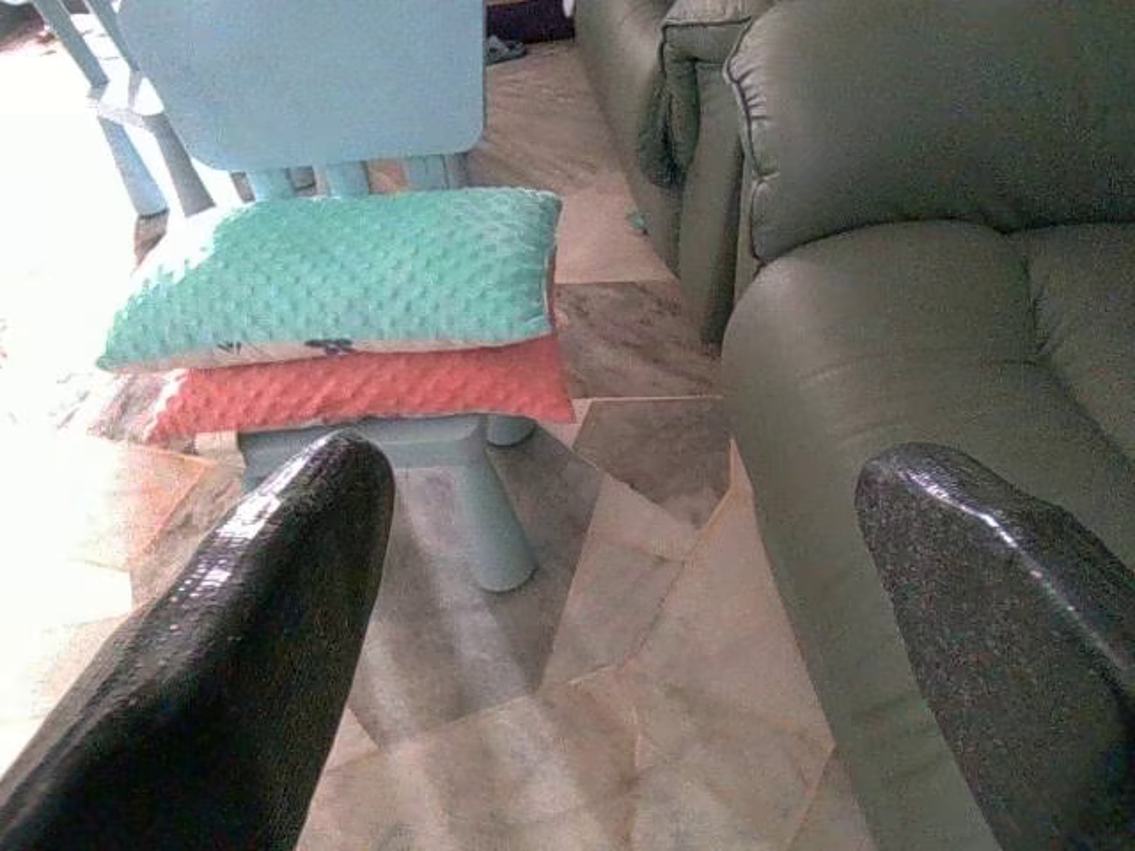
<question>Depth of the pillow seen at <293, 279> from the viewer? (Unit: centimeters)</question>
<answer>72.0 cm</answer>
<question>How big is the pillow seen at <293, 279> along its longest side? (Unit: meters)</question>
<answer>0.431 m</answer>
